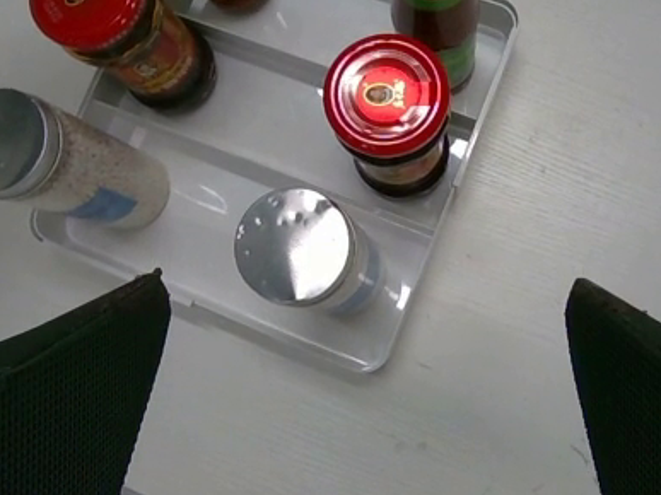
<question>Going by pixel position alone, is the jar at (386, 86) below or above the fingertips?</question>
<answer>Above.</answer>
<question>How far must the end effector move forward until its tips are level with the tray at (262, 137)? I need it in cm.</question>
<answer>27 cm.</answer>
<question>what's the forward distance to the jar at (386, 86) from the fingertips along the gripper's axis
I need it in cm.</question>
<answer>19 cm.</answer>
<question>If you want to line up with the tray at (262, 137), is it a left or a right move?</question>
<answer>Left.</answer>
